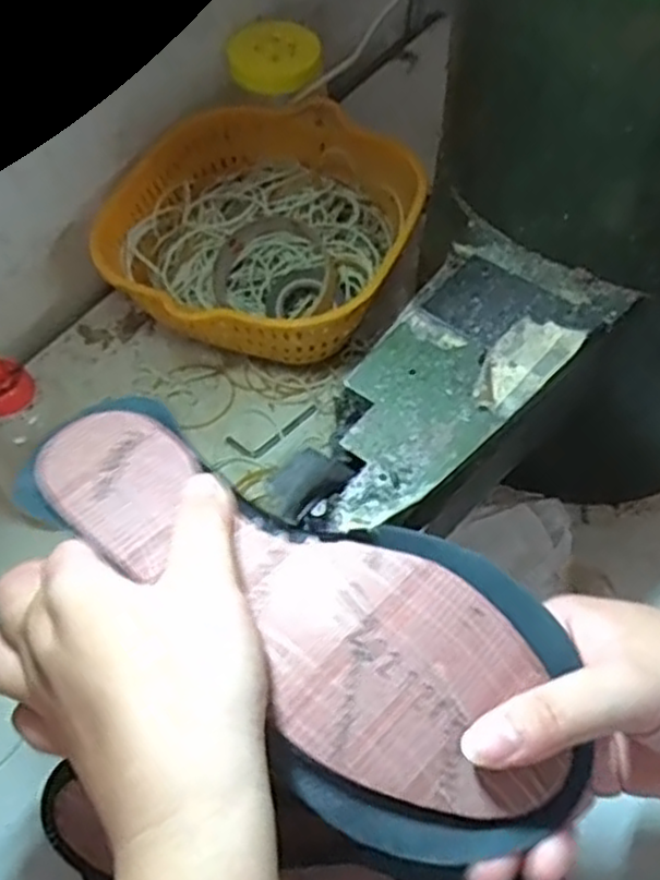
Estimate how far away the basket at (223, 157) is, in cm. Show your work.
Endpoints: (145, 152), (376, 294)
True size ≈ 19.8 cm
Size in pixels = √((376 - 145)² + (294 - 152)²) = 271 px
Focal length ≈ 810 px
Distance = focal length × true size / size in pixels = 810 × 19.8 / 271 = 59.2 cm
